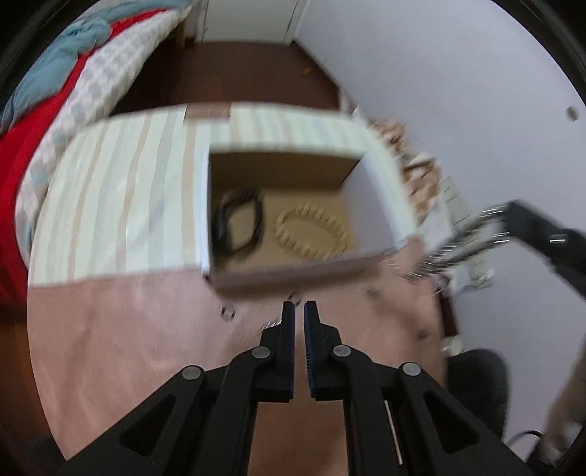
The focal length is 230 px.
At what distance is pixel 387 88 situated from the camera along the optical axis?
2.734 ft

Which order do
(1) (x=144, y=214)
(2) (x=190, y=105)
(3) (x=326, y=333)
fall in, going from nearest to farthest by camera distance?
(3) (x=326, y=333) < (1) (x=144, y=214) < (2) (x=190, y=105)

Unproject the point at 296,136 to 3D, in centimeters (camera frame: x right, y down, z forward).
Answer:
(0.3, -17.4, 31.8)

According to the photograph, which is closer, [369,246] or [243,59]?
[369,246]

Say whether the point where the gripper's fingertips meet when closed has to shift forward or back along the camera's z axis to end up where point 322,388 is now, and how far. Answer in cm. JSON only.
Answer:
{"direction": "back", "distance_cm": 6.7}

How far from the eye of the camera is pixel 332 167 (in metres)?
0.248

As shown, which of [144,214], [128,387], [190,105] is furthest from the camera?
[190,105]

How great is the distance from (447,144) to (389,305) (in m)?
0.779

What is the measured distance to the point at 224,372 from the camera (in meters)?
0.071

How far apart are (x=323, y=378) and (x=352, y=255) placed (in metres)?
0.127

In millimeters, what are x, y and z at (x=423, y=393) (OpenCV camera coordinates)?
(41, 47, 52)

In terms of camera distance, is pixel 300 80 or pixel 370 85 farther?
pixel 300 80

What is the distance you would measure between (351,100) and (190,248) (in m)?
1.350

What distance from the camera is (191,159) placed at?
0.252 meters

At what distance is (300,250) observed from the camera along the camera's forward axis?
0.245m

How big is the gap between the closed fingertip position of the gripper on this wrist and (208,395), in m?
0.077

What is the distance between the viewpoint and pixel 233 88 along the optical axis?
1009 millimetres

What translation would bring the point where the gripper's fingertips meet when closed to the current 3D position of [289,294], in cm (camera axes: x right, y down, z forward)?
(-0.5, 1.2, 9.6)

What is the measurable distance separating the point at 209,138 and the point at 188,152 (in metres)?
0.039

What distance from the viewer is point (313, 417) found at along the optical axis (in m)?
0.183

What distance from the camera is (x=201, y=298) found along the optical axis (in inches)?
7.90

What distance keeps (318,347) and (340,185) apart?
245 millimetres

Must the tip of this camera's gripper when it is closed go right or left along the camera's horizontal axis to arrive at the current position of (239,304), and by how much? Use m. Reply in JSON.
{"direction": "left", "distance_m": 0.053}

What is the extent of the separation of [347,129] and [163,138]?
308mm

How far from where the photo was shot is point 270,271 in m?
0.171

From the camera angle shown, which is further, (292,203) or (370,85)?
(370,85)

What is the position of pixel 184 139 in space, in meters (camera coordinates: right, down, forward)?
(-0.155, -0.153, 0.260)
